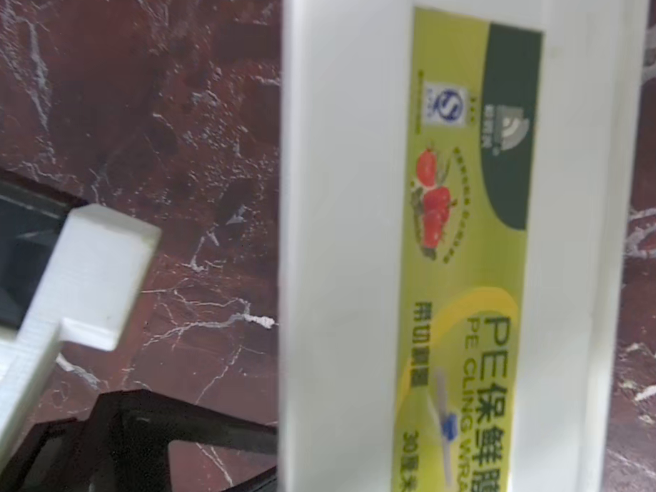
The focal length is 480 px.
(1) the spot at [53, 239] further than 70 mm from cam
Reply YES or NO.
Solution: YES
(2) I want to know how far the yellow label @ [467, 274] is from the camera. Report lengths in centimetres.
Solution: 8.8 cm
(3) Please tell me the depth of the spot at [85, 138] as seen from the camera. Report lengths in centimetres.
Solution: 34.6 cm
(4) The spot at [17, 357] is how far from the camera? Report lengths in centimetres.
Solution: 12.8 cm
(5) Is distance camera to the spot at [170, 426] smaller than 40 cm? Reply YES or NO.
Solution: YES
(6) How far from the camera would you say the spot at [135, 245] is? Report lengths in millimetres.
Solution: 130 mm
